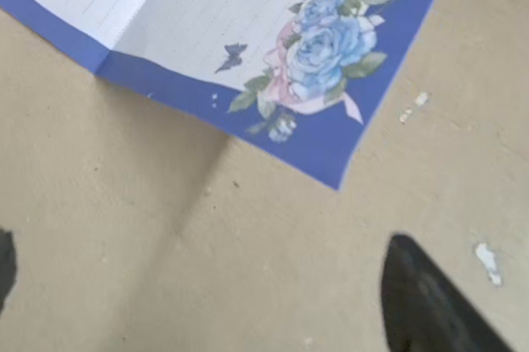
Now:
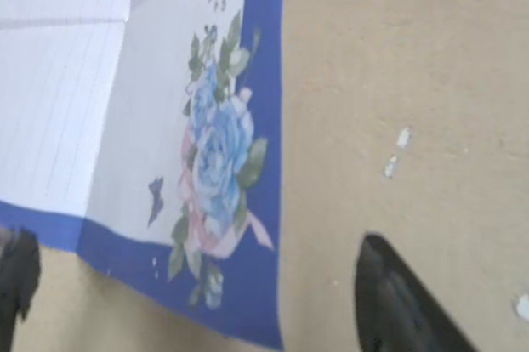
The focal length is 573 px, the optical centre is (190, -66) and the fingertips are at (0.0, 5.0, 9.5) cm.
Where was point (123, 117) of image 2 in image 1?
out of view
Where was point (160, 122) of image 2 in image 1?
[255, 8]
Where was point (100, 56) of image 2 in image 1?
out of view
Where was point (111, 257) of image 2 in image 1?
[157, 84]
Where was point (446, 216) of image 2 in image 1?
[439, 168]
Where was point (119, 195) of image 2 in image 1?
[182, 44]
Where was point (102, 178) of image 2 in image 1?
[152, 28]
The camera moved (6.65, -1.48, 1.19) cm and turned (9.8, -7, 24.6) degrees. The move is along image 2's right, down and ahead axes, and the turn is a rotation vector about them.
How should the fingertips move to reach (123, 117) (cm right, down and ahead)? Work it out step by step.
Match in image 1: out of view, so can't triangulate
Depth by eye ≈ 21.0 cm
Right of the camera ≈ -2.5 cm
Down from the camera ≈ 6.3 cm
From the fingertips = (right, down, depth) - fingertips = (-2.5, 6.3, 21.0) - (0.0, 5.0, 9.5) = (-2.5, 1.3, 11.5) cm
Between the fingers? no
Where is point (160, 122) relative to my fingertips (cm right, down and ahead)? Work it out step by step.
Match in image 1: (255, 8)
Lens distortion: small
With the camera's turn undone = (255, 8) rotated by (-9.8, 7, -24.6) degrees = (377, 59)
Shift in x = 377 - 160 = 217 px
Pixels from centre = 377 - 190 = 187 px
Depth = (focal length × move right - pixels from centre × move ahead) / shift = (573 × 6.65 - 187 × 1.19) / 217 = (3810.45 - 222.53) / 217 = 3587.92 / 217 = 16.5 cm
Right of the camera ≈ -0.9 cm
Down from the camera ≈ 5.1 cm
From the fingertips = (right, down, depth) - fingertips = (-0.9, 5.1, 16.5) - (0.0, 5.0, 9.5) = (-0.9, 0.1, 7.0) cm
Between the fingers? no
